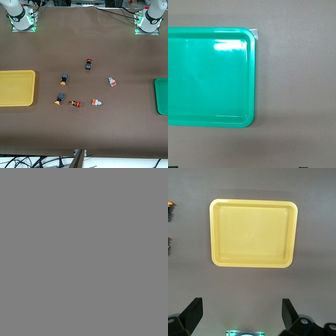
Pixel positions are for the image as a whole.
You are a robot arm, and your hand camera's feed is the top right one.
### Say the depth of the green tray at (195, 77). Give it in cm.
57.0 cm

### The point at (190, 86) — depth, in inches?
22.6 in

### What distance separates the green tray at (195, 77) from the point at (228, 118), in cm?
14.8 cm

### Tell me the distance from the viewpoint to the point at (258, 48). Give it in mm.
553 mm

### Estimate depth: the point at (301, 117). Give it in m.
0.557 m

